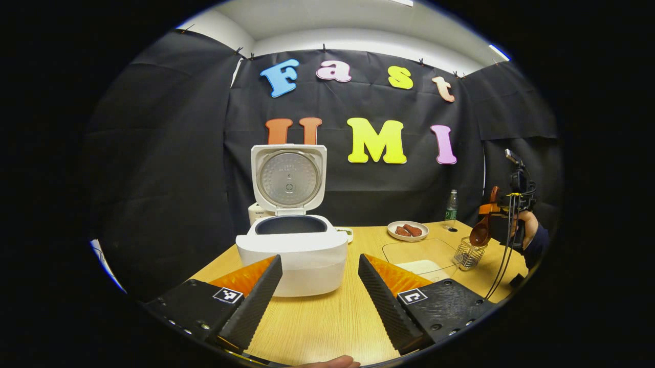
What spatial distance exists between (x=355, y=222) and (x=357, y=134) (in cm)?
56.5

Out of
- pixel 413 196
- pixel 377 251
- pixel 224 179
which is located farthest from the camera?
pixel 413 196

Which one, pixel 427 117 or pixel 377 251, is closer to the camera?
pixel 377 251

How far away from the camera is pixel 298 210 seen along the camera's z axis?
0.50 metres

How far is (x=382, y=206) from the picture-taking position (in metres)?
0.88

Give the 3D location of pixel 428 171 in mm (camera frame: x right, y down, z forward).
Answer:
(604, -105, 845)

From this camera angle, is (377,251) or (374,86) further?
(374,86)

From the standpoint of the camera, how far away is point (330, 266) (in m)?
0.27

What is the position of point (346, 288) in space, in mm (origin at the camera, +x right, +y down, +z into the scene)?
(46, 280, 323)

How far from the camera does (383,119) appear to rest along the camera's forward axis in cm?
85.3

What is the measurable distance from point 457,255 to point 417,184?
0.58m

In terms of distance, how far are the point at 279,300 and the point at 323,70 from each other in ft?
4.09

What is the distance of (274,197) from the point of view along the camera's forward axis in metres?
0.48

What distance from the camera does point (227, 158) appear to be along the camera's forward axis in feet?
2.55

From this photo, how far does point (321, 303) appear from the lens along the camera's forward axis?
0.27 meters

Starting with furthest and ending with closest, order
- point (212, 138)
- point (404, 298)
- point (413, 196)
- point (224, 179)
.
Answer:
1. point (413, 196)
2. point (224, 179)
3. point (212, 138)
4. point (404, 298)

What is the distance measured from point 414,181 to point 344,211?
17.95 inches

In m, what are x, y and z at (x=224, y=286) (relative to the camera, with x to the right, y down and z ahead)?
(-0.068, 0.075, 0.071)

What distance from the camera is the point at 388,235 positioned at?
0.66 m

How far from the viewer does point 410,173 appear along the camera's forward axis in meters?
0.86

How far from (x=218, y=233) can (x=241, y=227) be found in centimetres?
16.1

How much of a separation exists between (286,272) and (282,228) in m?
0.23

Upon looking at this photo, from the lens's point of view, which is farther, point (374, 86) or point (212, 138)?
point (374, 86)
